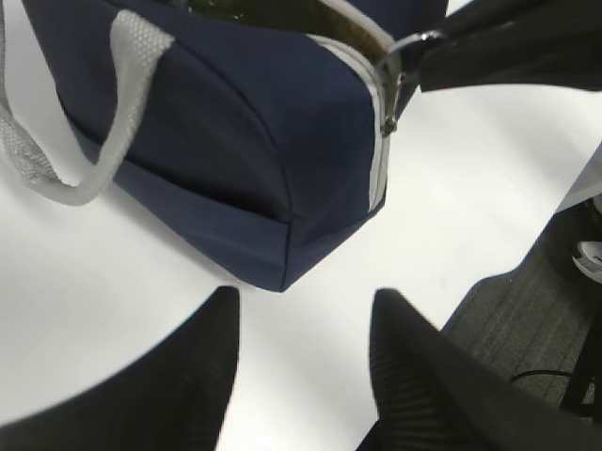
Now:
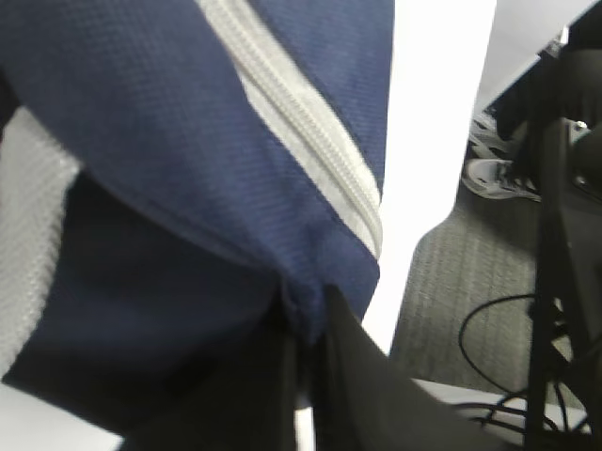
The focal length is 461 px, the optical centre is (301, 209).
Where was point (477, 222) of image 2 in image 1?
[567, 301]
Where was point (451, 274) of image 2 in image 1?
[521, 341]
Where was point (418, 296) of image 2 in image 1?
[478, 348]
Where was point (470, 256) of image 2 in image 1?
[548, 331]
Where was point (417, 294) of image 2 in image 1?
[478, 346]
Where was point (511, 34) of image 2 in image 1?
out of view
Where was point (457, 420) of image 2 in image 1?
on the gripper
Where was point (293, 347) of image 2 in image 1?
on the gripper
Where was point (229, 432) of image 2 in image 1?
on the gripper
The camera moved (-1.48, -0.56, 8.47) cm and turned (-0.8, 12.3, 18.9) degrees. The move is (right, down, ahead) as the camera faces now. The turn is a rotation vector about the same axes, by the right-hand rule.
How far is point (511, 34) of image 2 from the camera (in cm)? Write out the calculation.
In image 1: out of view, so can't triangulate
Depth ~ 58.3 cm
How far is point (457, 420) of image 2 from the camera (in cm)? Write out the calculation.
In image 1: it moves with the camera, so can't triangulate
Depth ~ 6.7 cm
